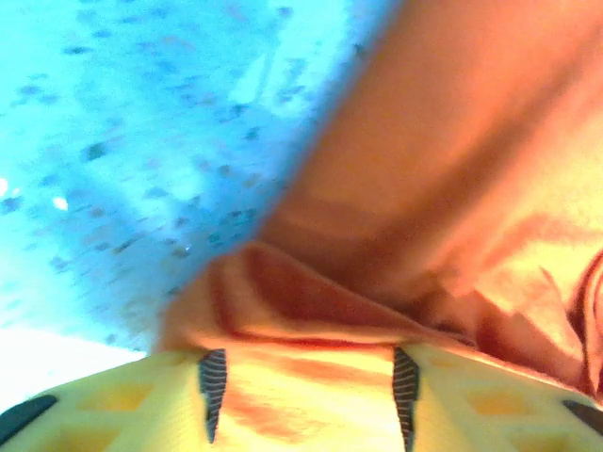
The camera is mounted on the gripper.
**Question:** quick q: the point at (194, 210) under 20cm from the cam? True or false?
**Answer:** True

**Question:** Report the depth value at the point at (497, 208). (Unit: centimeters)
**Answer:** Approx. 10.0cm

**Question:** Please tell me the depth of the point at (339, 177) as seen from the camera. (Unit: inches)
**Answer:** Approx. 3.3in

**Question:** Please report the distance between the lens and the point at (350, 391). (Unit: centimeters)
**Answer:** Approx. 12.3cm

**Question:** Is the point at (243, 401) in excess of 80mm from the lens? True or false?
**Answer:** True

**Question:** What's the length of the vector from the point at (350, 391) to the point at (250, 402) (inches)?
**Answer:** Approx. 1.3in

